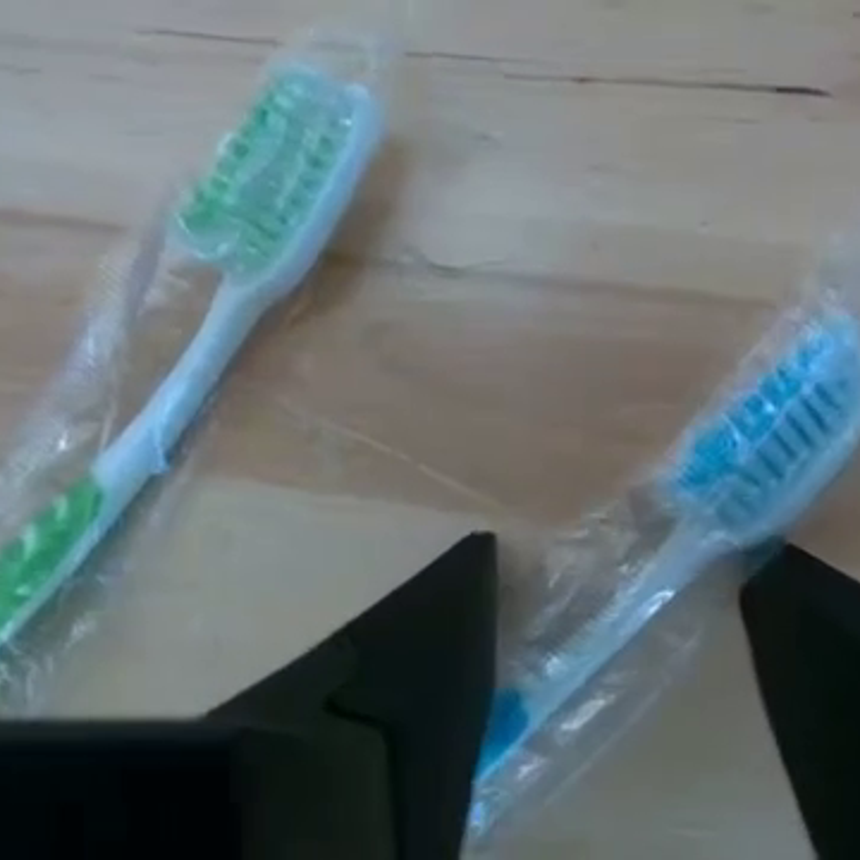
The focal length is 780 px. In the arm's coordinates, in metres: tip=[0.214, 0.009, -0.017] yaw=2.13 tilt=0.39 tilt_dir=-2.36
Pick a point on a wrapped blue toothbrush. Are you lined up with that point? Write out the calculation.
Wrapped blue toothbrush: at (751, 467)
Going straight down, the gripper lands at: (623, 567)
Offset right in the picture ~ 0.017 m
Offset up in the picture ~ 0.013 m
Picture right, in the arm's axes = (cos(yaw), sin(yaw)) = (cos(2.13), sin(2.13)) = (-0.531, 0.848)
Picture up, in the arm's axes = (-sin(yaw), cos(yaw)) = (-0.848, -0.531)
Move = offset right * picture right + offset up * picture up = 0.017 * (-0.531, 0.848) + 0.013 * (-0.848, -0.531) = (-0.020, 0.008) m
Target = tip + move = (0.214, 0.009) + (-0.020, 0.008) = (0.194, 0.017) m
Distance to move = sqrt((-0.020)**2 + 0.008**2) = 0.022 m
Lined up (within 0.02 m)? 0.022 >= 0.02, so no
